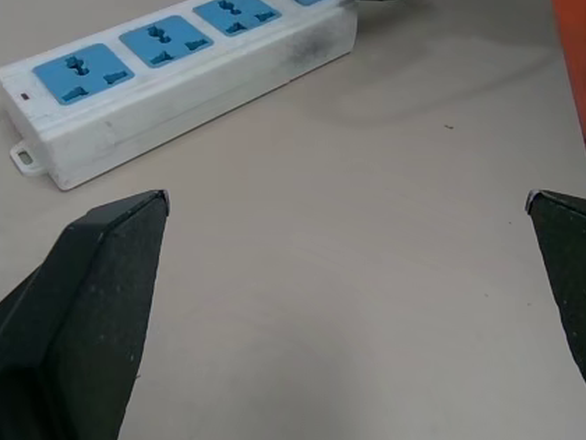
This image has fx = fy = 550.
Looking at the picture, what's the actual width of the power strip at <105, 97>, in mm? Approx. 60 mm
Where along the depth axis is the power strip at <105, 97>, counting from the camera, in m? Approx. 0.230 m
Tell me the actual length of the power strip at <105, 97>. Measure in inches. Approx. 6.8 in
